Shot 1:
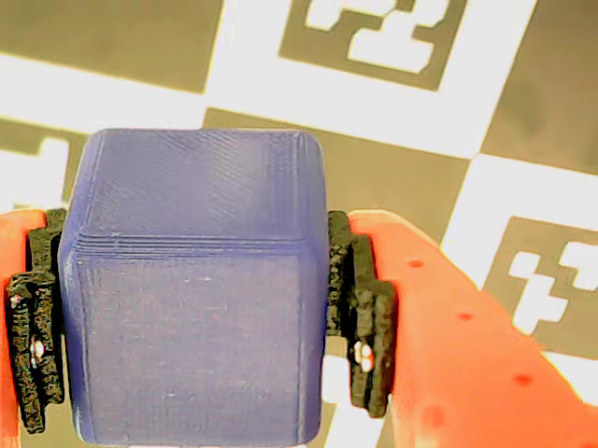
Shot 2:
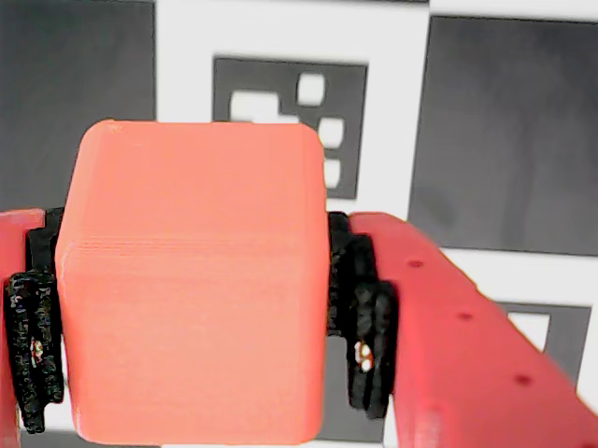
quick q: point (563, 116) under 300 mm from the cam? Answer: yes
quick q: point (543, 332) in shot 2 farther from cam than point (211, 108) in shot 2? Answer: yes
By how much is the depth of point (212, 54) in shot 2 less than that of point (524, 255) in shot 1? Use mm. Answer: 23 mm
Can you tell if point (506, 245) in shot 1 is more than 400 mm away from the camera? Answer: no
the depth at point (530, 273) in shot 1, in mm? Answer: approx. 175 mm
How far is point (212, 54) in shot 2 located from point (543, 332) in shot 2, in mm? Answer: approx. 124 mm
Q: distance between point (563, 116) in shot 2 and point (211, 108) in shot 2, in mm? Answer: approx. 90 mm
